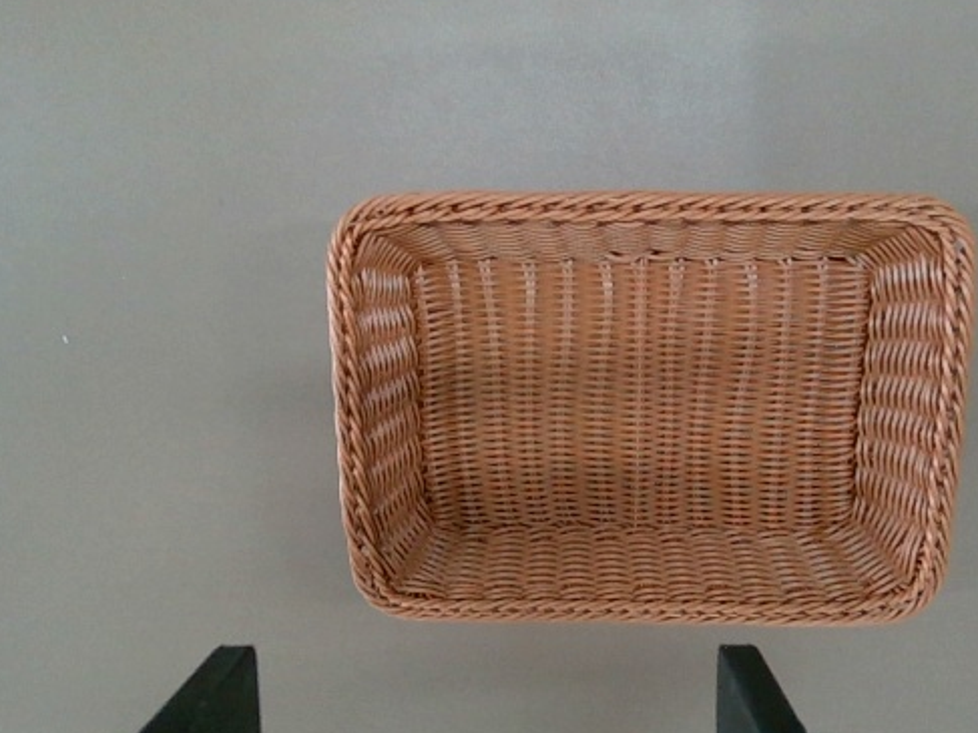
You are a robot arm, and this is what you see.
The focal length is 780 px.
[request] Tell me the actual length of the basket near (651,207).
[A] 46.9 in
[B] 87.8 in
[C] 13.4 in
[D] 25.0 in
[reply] C
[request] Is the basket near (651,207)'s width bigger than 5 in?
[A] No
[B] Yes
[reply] B
